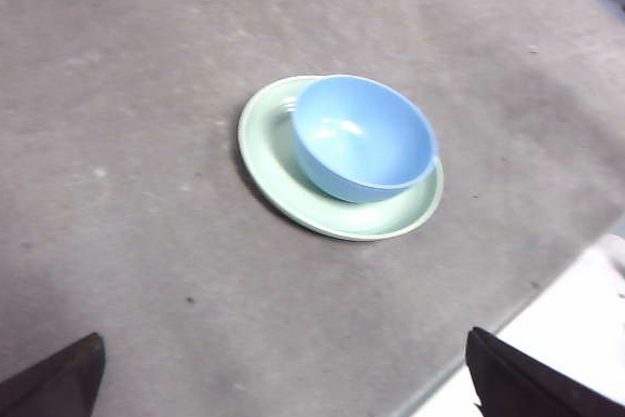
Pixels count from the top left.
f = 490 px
the green plate at (266, 133) horizontal side vs hand	left
left or right from the jaws to the blue bowl at (364, 142)	right
the blue bowl at (364, 142) offset from the gripper tips along pointing direction	39.1 cm
jaw tips to the green plate at (266, 133) forward along the gripper's axis	37.1 cm
